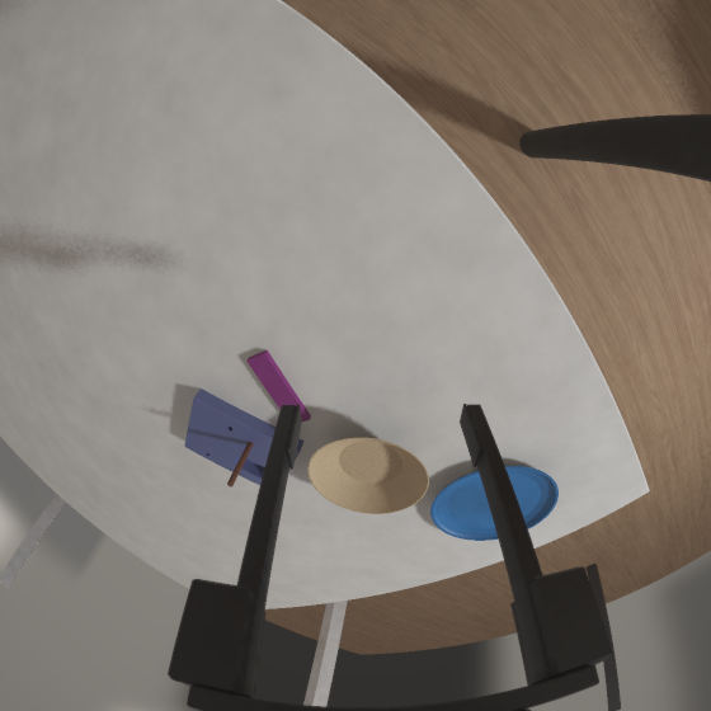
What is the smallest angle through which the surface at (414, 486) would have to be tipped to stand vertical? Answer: about 48 deg
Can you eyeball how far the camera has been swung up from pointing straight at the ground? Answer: about 33 deg
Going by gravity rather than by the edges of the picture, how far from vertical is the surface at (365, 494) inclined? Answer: about 50 deg
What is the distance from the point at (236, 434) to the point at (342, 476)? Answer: about 117 mm
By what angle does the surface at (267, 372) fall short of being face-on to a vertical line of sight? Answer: about 1 deg
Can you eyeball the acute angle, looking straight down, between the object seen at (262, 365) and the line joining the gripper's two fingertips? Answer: about 64 deg
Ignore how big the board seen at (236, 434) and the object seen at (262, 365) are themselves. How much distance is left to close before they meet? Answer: about 20 mm
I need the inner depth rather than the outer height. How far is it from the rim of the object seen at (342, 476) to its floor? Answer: about 22 mm
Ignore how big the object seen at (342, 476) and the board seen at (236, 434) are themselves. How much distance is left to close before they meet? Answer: about 18 mm
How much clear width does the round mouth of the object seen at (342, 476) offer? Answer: about 114 mm
